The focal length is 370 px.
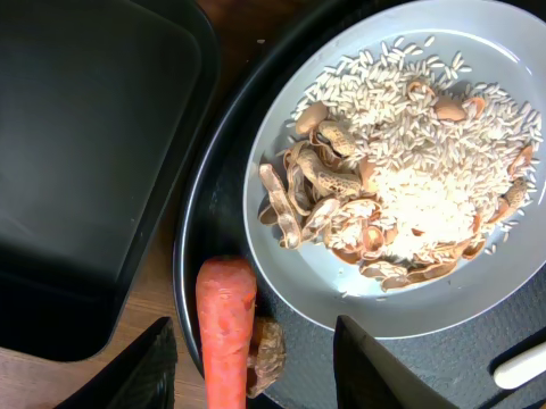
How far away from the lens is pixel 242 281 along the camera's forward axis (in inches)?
7.72

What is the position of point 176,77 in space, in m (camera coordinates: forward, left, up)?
(0.183, 0.048, 0.063)

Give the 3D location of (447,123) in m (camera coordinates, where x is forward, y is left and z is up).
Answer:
(0.187, -0.087, 0.041)

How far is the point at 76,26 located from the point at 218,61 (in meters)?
0.068

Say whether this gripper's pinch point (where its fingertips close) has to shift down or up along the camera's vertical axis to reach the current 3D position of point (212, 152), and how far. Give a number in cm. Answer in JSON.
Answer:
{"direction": "up", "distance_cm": 5.9}

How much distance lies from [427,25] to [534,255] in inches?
5.82

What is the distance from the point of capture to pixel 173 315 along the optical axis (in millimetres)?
235

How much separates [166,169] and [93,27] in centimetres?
7.6

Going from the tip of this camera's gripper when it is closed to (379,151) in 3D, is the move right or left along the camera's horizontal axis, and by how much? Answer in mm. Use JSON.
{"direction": "right", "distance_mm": 58}

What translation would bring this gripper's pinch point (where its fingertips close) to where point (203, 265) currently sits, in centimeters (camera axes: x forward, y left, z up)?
(10.6, 3.3, 0.1)

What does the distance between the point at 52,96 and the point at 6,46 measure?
0.029m

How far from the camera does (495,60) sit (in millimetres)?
190

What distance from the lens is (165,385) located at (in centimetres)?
8.4

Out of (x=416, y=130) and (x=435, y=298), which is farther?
(x=435, y=298)

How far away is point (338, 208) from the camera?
0.198 meters

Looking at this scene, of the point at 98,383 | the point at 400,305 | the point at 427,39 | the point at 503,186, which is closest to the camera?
the point at 98,383

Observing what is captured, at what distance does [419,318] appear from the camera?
23.6 centimetres

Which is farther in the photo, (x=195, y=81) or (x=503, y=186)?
(x=503, y=186)

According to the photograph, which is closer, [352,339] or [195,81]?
[352,339]

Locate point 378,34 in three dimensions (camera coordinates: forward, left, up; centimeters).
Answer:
(17.8, -5.0, 8.1)

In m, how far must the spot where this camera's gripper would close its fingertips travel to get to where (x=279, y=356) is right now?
0.136

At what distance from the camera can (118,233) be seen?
0.208 meters

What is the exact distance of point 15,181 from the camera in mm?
191

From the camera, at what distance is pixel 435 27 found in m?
0.179

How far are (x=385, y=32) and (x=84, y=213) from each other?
18.3cm

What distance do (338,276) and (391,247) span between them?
0.121 feet

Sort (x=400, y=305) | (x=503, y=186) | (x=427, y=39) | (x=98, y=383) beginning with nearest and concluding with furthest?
1. (x=98, y=383)
2. (x=427, y=39)
3. (x=503, y=186)
4. (x=400, y=305)
